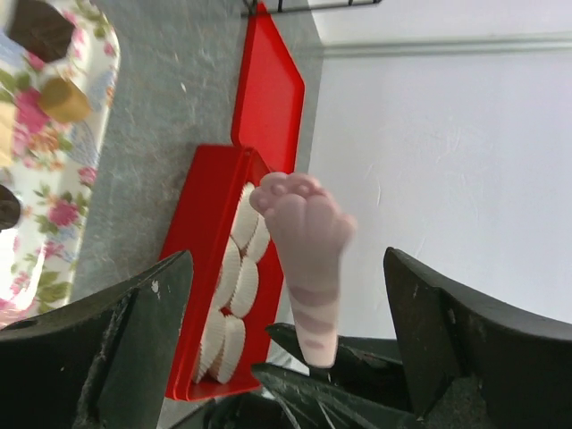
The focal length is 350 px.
Question: in the picture how much farther away the spot at (265, 92) is than the spot at (119, 90)
Answer: 10.4 inches

Question: From the viewpoint of this shot, is the spot at (311, 345) under 2.6 inches away?
Answer: no

Question: Tell me whether the spot at (525, 171) is closer to the camera than the spot at (77, 24).
Answer: no

